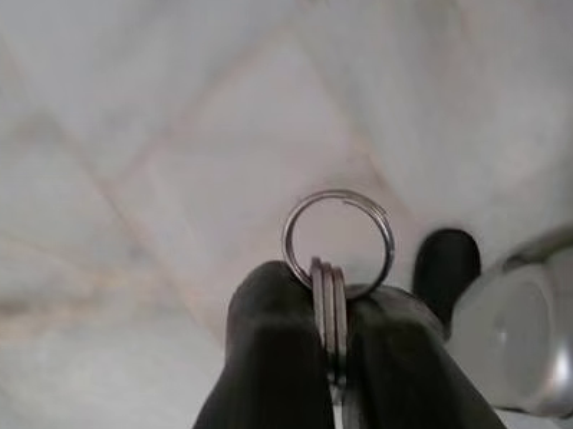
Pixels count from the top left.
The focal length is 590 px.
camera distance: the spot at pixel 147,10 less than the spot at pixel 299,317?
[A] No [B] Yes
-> A
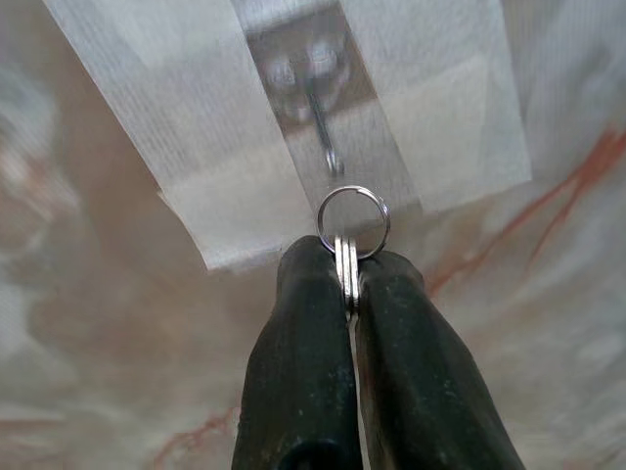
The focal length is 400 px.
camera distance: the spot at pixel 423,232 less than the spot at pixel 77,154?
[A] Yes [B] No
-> B
